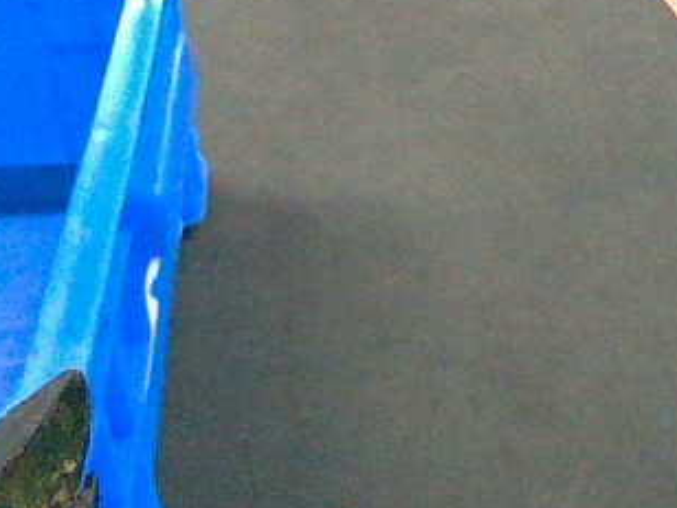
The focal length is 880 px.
Give an estimate of the distance between the spot at (128, 506) and the spot at (574, 60). Report lengths in centimetres.
approximately 50.5 centimeters
Measured from the camera, is the spot at (574, 60) farther than the spot at (451, 451)?
yes
Compute the depth of the spot at (442, 498) in camera coordinates. Report lengths in centimetres.
approximately 36.7 centimeters
What's the depth of the spot at (128, 506) in this frame? Report lengths in centimetres.
approximately 26.7 centimeters
The spot at (442, 498) to the spot at (447, 119), how far? Report lengths in centimetres.
approximately 29.1 centimeters
How far does the spot at (447, 119) lie from the point of view of this shot? Report lengths in centimetres.
approximately 58.5 centimeters
What's the spatial distance between the spot at (451, 451) and the spot at (445, 62)? Report lengths in centimetres.
approximately 34.9 centimeters
Camera-to-spot at (445, 62) range? Report lengths in centimetres.
approximately 64.6 centimeters
